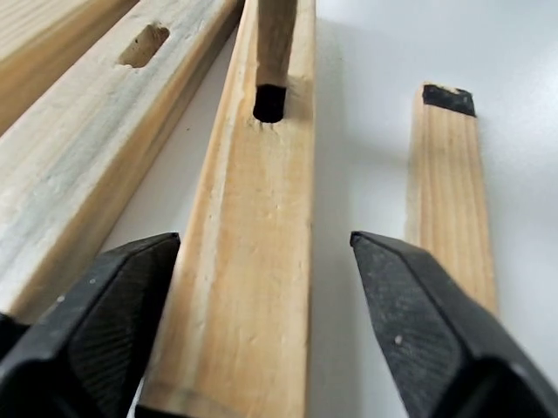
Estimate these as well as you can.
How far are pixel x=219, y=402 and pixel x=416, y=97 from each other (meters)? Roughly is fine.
0.17 m
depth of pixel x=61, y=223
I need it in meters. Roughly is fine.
0.08 m
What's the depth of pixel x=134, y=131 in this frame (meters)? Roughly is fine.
0.10 m
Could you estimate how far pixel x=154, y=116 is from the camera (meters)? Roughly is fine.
0.10 m
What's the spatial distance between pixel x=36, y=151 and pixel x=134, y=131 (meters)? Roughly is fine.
0.03 m
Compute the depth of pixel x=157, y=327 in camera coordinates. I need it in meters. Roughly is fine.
0.07 m
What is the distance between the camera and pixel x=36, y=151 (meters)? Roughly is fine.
0.09 m
